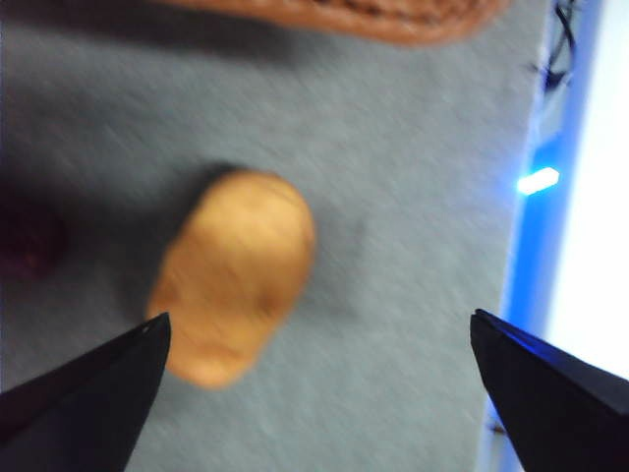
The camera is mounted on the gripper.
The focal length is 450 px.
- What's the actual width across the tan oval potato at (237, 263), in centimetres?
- 5.7 cm
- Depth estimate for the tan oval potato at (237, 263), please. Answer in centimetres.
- 17.8 cm
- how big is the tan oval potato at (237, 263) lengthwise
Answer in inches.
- 3.6 in
